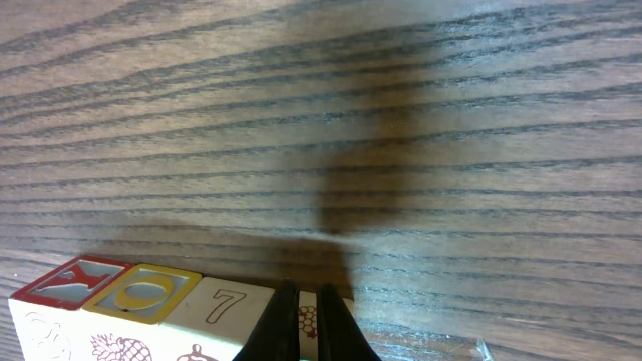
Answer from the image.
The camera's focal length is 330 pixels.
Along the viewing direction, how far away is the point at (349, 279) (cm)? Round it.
12 centimetres
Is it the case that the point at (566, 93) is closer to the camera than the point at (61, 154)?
Yes
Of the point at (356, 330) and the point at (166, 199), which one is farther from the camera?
The point at (166, 199)
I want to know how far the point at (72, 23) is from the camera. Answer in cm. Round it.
11 centimetres
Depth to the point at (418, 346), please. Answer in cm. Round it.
12 centimetres
